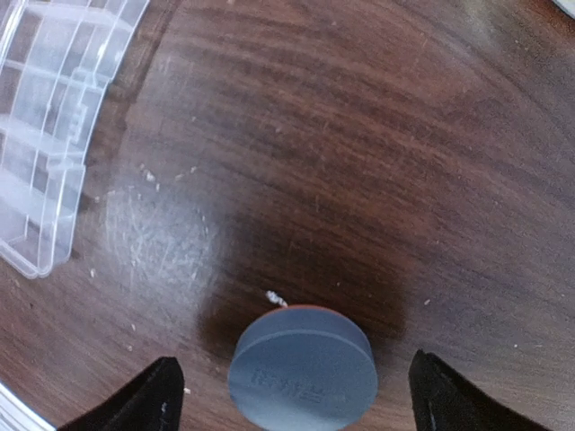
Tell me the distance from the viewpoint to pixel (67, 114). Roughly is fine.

4 inches from the camera.

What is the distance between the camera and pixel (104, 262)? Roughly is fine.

Roughly 4 inches from the viewpoint.

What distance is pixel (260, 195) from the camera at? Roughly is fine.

That's 4 inches.

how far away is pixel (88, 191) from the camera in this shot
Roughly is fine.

Maybe 4 inches.

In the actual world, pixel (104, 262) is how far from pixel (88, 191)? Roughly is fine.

~1 inch

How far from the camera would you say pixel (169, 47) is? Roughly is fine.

4 inches or so.

